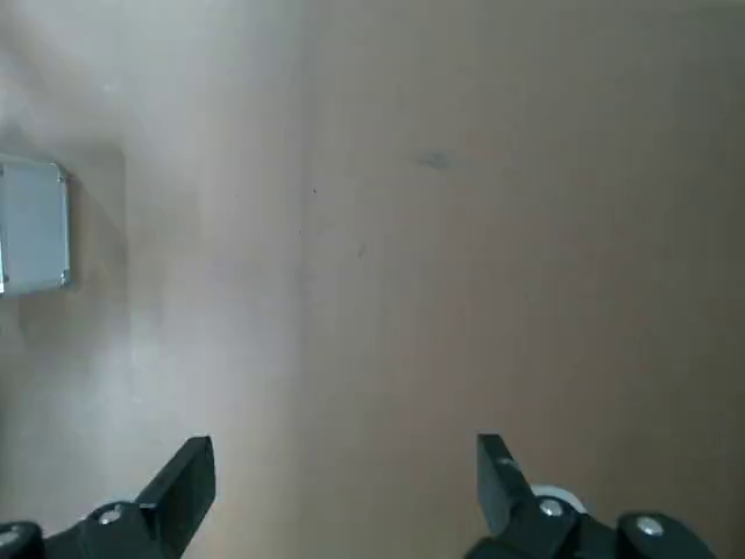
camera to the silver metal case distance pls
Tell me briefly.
526 millimeters from the camera.
